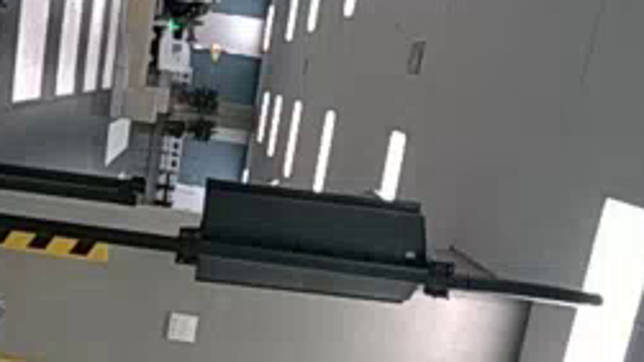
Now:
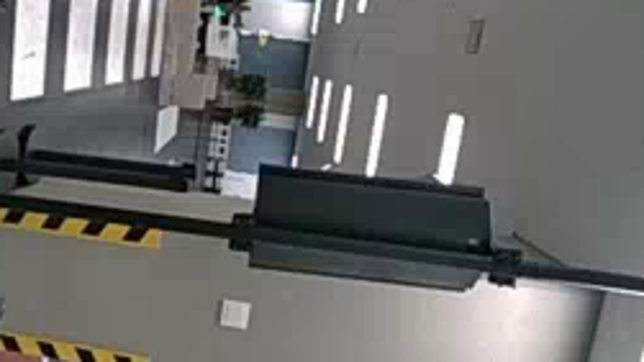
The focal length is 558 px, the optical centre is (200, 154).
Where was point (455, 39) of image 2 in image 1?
[398, 60]
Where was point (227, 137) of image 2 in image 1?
[178, 150]
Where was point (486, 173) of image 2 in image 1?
[428, 189]
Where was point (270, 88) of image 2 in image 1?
[222, 102]
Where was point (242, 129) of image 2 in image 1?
[194, 142]
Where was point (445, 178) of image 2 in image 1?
[387, 193]
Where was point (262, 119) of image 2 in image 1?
[214, 133]
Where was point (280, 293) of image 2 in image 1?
[227, 307]
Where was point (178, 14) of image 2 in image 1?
[131, 27]
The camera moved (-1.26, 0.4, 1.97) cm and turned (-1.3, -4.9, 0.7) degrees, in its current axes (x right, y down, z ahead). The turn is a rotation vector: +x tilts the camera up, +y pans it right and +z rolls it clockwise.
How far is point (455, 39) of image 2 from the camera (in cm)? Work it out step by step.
In image 1: (398, 60)
Lens distortion: small
Corrected for the turn = (398, 60) rotated by (1.3, 4.9, -0.7) degrees = (453, 41)
Shift in x = 453 − 455 = -2 px, too small to triangulate
Depth ≈ 453.0 cm
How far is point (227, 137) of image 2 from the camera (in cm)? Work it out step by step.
In image 1: (178, 150)
Lens distortion: small
Corrected for the turn = (178, 150) rotated by (1.3, 4.9, -0.7) degrees = (226, 137)
Shift in x = 226 − 227 = -1 px, too small to triangulate
Depth ≈ 1143.9 cm
